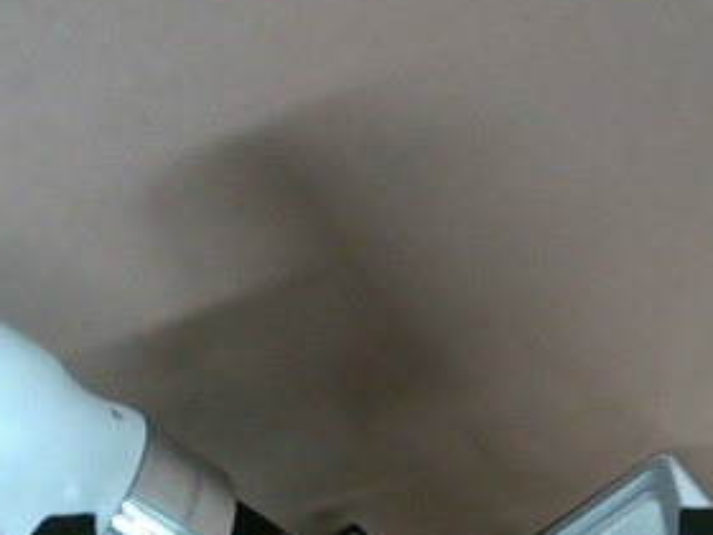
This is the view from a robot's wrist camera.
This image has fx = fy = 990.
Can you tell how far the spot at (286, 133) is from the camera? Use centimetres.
49.1 cm

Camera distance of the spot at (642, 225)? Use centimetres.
47.1 cm

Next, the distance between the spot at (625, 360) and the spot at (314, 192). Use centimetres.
17.8 cm

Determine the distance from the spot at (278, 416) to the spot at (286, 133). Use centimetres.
15.5 cm

